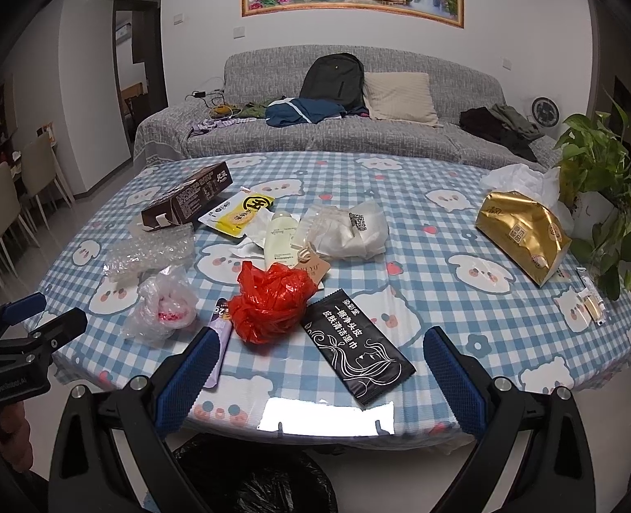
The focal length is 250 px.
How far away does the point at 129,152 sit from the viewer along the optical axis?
2.265 meters

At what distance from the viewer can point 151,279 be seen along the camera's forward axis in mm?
212

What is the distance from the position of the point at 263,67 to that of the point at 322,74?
399 millimetres

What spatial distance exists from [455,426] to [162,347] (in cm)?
29.5

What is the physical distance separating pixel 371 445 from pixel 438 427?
0.060 meters

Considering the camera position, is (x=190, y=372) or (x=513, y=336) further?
(x=513, y=336)

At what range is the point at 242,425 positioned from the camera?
17.0 centimetres

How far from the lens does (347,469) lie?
17.38 inches

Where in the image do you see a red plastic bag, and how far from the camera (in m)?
(271,301), 0.205 m

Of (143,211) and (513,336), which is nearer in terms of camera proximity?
(513,336)

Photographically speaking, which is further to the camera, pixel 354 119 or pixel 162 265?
pixel 354 119

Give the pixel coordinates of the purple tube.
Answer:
[224,338]

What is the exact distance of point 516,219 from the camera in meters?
0.291

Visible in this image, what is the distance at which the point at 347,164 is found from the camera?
0.545 metres

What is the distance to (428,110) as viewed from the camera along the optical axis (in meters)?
1.165

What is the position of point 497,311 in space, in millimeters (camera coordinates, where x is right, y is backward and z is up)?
(218, -241, -66)

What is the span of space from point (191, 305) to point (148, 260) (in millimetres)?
121

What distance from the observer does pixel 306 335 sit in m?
0.236

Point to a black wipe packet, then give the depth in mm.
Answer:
[357, 348], 219 mm

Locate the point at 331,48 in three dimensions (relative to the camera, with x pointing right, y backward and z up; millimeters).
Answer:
(88, -1192, 1310)
